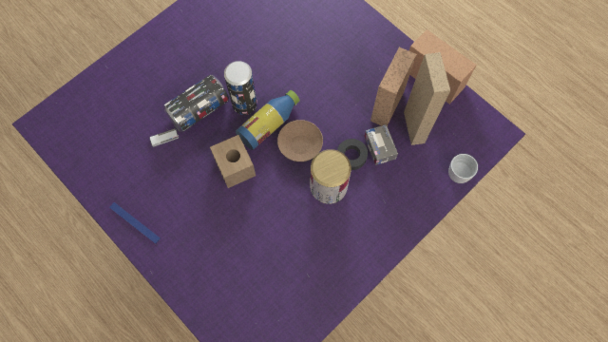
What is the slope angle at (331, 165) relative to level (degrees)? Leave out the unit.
0
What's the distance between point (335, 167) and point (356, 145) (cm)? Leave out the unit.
13.2
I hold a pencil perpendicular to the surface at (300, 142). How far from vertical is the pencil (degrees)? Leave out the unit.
0
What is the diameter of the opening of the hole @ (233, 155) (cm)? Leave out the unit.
2.8
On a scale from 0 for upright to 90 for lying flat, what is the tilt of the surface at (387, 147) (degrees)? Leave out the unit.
90
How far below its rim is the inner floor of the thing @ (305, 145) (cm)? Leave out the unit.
2.1
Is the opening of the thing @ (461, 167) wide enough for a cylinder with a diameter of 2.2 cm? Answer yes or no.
yes
